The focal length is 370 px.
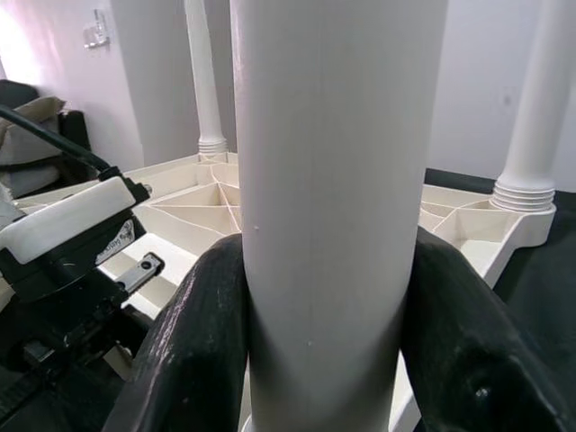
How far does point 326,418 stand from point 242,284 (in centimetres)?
3.0

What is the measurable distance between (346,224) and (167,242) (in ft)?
1.071

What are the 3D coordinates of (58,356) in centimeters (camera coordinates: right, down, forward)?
(-10.3, 6.4, 16.1)

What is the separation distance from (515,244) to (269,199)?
1.106ft

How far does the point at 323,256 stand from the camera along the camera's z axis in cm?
6.2

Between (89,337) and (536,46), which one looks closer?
(89,337)

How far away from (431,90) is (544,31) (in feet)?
1.011

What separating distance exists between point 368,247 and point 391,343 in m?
0.021

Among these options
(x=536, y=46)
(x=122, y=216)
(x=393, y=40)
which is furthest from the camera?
(x=536, y=46)

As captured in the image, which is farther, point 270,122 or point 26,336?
point 26,336

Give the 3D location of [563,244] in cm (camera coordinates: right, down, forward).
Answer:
(26.4, 2.9, 34.4)

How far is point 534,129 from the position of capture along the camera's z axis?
12.03 inches

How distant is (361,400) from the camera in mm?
69

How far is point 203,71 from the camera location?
0.568 m

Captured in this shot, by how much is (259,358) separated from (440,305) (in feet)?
0.117

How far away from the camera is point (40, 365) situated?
0.156 metres

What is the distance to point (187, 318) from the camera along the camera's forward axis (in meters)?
0.058

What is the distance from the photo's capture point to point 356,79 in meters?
0.057

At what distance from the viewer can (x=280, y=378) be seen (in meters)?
0.070

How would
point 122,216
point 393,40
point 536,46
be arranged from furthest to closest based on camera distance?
point 536,46
point 122,216
point 393,40

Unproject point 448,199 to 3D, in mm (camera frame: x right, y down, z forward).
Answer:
(157, -15, 353)

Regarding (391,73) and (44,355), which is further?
(44,355)

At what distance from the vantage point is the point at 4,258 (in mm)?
126
